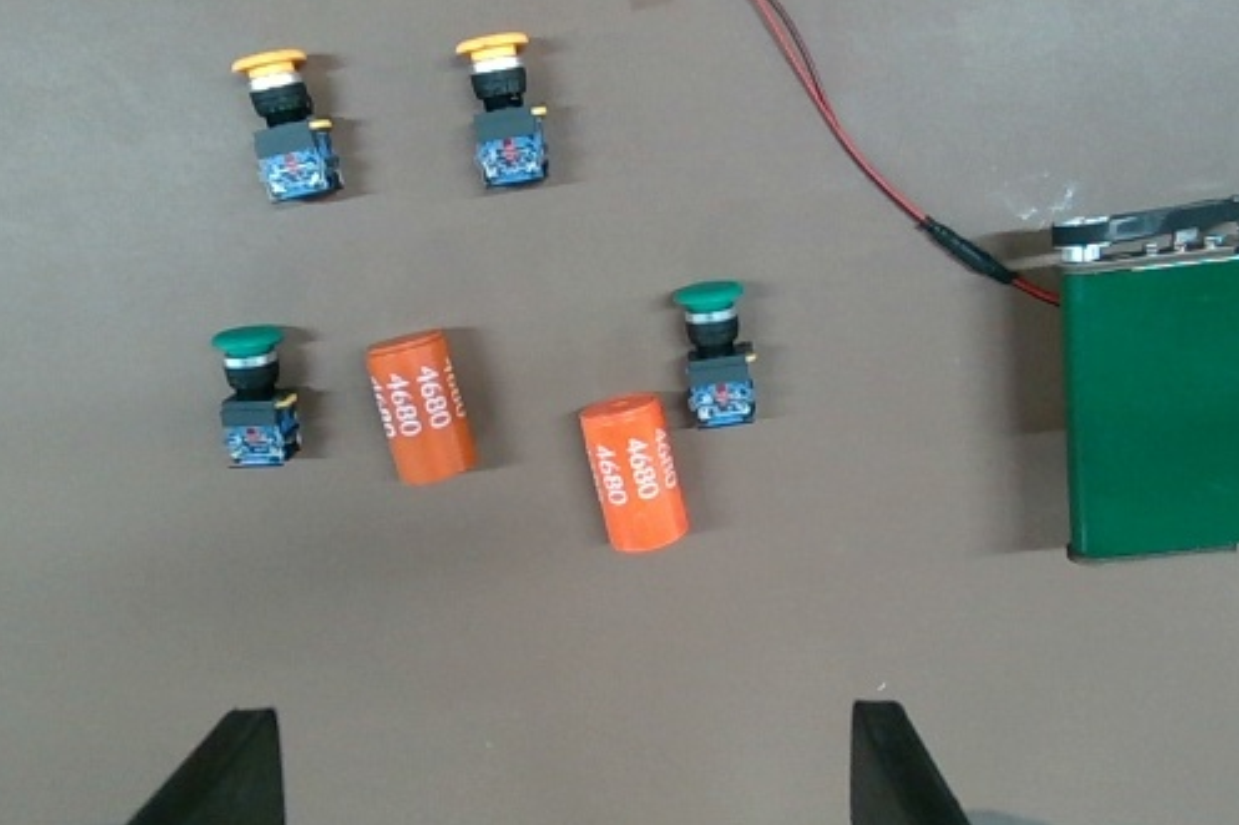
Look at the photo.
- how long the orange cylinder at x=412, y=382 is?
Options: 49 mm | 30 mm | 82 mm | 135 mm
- 82 mm
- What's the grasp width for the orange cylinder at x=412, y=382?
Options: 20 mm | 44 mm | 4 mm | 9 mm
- 44 mm
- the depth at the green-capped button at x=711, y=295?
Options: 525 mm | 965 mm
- 525 mm
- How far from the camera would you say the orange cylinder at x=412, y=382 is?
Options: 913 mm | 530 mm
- 530 mm
